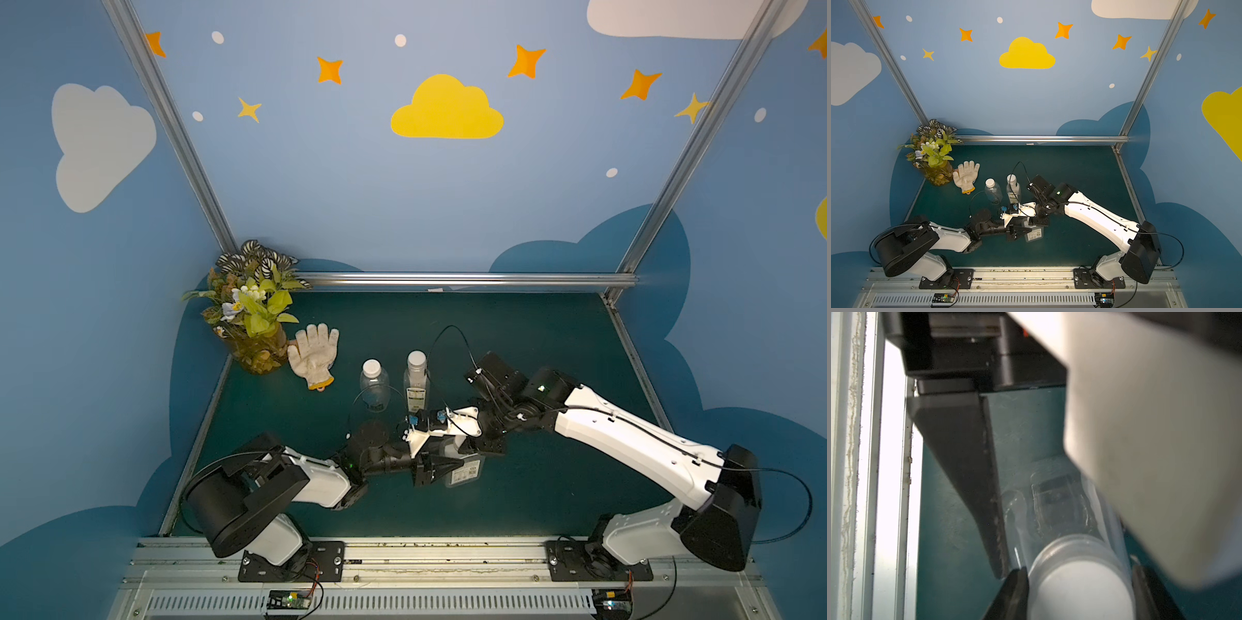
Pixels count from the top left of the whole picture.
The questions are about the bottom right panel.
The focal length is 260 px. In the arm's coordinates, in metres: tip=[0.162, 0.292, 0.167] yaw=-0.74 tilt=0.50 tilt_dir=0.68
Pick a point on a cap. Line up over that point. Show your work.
Cap: at (1082, 619)
Where the gripper would land: (1074, 583)
Gap right in the picture ≈ 0.002 m
Gap up in the picture ≈ -0.006 m
Picture right, in the arm's axes = (cos(yaw), sin(yaw)) = (cos(-0.74), sin(-0.74)) = (0.738, -0.674)
Picture up, in the arm's axes = (-sin(yaw), cos(yaw)) = (0.674, 0.738)
Move = gap right × picture right + gap up × picture up = 0.002 × (0.738, -0.674) + (-0.006) × (0.674, 0.738) = (-0.003, -0.006) m
New position = tip + move = (0.162, 0.292) + (-0.003, -0.006) = (0.159, 0.286) m
Distance to move = √((-0.003)² + (-0.006)²) = 0.007 m
Lined up to begin with (within 0.02 m)? 0.007 < 0.02, so yes
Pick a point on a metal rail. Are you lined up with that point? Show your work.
Metal rail: at (891, 461)
Where the gripper would land: (1074, 583)
Gap right in the picture ≈ -0.163 m
Gap up in the picture ≈ 0.033 m
Picture right, in the arm's axes = (cos(yaw), sin(yaw)) = (cos(-0.74), sin(-0.74)) = (0.738, -0.674)
Picture up, in the arm's axes = (-sin(yaw), cos(yaw)) = (0.674, 0.738)
Move = gap right × picture right + gap up × picture up = -0.163 × (0.738, -0.674) + 0.033 × (0.674, 0.738) = (-0.098, 0.134) m
New position = tip + move = (0.162, 0.292) + (-0.098, 0.134) = (0.064, 0.426) m
Distance to move = √((-0.098)² + 0.134²) = 0.166 m
Lined up (within 0.02 m)? 0.166 ≥ 0.02, so no
